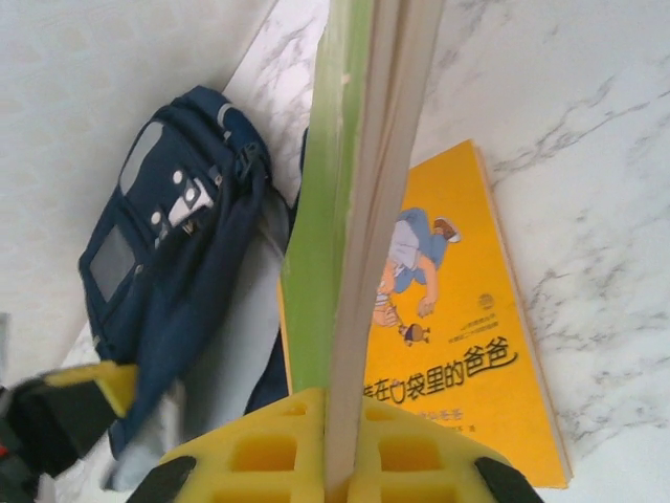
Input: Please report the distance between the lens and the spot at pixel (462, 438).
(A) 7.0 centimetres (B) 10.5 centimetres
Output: (A) 7.0 centimetres
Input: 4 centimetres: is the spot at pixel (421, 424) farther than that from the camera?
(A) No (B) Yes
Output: (B) Yes
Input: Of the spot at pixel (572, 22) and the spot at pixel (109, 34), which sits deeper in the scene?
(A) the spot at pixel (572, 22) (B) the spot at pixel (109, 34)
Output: (B) the spot at pixel (109, 34)
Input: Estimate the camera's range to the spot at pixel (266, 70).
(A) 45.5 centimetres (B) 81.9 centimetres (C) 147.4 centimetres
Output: (A) 45.5 centimetres
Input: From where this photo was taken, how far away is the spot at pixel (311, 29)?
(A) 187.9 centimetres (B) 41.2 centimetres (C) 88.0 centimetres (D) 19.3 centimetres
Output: (B) 41.2 centimetres
